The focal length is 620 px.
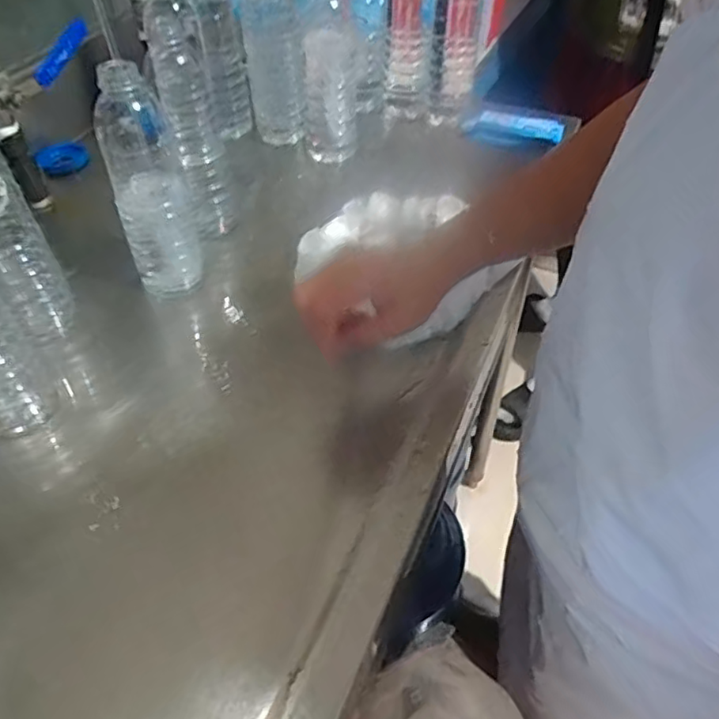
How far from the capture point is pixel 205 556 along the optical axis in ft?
1.42

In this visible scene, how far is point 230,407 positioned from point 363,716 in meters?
0.25

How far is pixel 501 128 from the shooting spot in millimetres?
819

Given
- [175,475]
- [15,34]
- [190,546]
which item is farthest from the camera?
[15,34]

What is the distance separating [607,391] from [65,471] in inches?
15.60

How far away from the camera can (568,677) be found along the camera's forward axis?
0.49m

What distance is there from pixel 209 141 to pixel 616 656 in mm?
688

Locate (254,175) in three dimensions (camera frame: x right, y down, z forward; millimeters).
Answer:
(-124, -218, 741)

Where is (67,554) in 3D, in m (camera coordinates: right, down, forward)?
(-0.206, 0.138, 0.444)

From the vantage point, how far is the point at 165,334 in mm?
589

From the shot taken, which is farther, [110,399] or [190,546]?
[110,399]

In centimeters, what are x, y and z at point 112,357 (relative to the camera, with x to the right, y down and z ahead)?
(-21.9, -0.1, 55.9)

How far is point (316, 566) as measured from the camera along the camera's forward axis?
1.382 feet

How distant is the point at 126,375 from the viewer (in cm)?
54.6

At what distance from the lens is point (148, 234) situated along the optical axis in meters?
0.55

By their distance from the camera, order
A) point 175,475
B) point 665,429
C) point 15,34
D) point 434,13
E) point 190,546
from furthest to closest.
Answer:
point 15,34 > point 434,13 > point 175,475 > point 190,546 > point 665,429

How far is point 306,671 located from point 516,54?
1.40 metres

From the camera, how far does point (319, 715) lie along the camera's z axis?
35.9 cm

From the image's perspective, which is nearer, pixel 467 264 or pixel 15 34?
pixel 467 264

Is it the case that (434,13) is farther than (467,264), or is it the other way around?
(434,13)

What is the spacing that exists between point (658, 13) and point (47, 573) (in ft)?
3.67

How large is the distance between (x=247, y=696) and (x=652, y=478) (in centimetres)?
26.8

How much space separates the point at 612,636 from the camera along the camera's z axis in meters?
0.41
